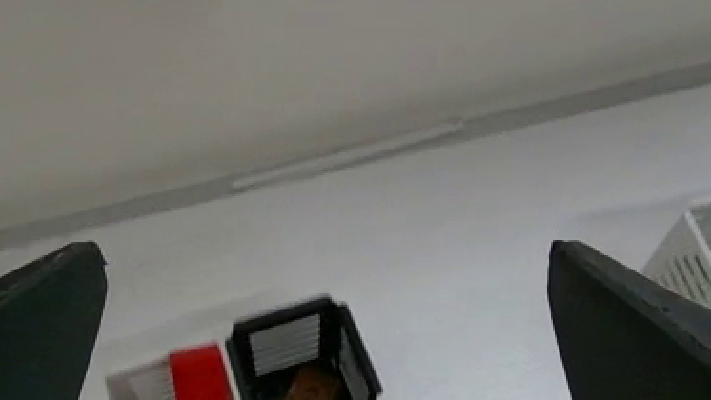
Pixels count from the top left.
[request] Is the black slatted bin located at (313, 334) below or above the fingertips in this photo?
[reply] below
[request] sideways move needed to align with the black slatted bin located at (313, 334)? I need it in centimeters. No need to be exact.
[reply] 2cm to the left
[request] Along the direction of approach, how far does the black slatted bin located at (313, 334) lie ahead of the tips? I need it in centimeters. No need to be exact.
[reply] 17cm
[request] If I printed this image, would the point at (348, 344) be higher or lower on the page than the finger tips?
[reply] lower
